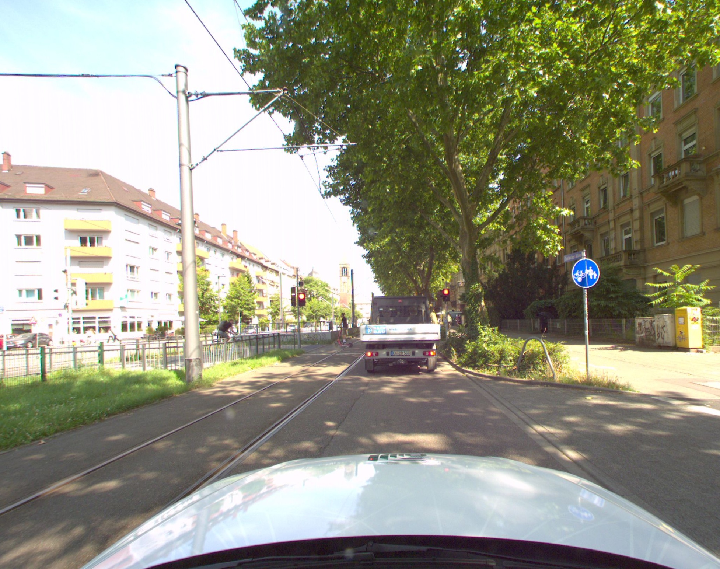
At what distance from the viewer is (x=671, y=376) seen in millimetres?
7070

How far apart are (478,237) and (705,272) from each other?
12524 millimetres

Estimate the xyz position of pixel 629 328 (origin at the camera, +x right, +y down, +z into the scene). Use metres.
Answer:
(11.76, 1.88, 14.41)

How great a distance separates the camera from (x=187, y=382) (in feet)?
28.2

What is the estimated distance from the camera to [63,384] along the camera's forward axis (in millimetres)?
9252

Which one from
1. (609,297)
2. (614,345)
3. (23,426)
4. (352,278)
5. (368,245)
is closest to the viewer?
(23,426)

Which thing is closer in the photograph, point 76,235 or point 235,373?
point 235,373

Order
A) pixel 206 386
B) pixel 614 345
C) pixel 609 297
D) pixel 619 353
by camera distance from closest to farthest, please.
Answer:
pixel 206 386 → pixel 619 353 → pixel 614 345 → pixel 609 297

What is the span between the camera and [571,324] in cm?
1899

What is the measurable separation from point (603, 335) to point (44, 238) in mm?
52929

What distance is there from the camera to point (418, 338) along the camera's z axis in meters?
9.08

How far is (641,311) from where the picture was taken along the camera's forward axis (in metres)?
14.8

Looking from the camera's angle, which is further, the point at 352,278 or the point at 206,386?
the point at 352,278

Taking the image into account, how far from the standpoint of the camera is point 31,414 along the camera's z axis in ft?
19.8

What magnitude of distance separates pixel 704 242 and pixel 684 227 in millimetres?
1655

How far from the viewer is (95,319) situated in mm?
42016

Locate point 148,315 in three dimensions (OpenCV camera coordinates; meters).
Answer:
(-26.29, 4.12, 47.43)

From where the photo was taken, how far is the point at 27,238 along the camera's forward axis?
149 ft

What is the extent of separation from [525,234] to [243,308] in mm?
44076

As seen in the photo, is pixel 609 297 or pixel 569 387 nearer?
pixel 569 387

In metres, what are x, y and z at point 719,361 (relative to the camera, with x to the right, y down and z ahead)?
(9.10, 1.91, 8.09)

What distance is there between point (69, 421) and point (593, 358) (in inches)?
490

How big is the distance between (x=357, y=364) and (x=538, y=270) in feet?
72.2
